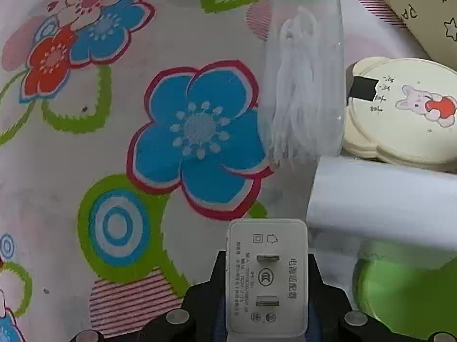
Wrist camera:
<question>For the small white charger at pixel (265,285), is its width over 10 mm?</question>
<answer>Yes</answer>
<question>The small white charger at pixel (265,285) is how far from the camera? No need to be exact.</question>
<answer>4 in.</answer>
